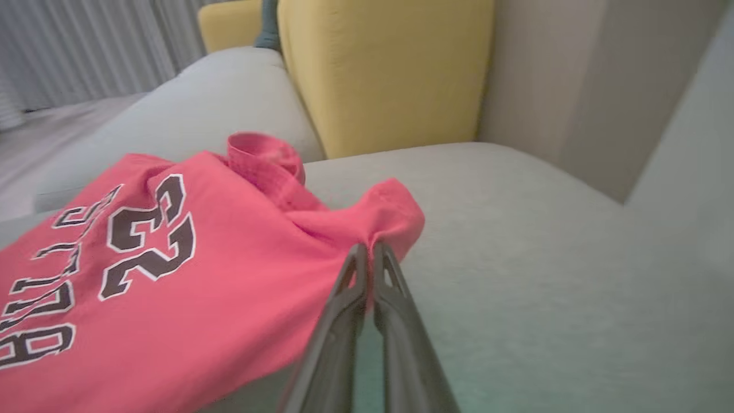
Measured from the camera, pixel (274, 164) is 20.9 cm away.
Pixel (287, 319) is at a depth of 11.0 cm.
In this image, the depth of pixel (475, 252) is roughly 22.7 cm.
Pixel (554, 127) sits 43.5 cm from the camera.
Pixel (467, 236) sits 24.3 cm from the camera.
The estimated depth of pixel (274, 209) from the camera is 15.7 cm.
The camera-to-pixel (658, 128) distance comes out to 47.2 cm.
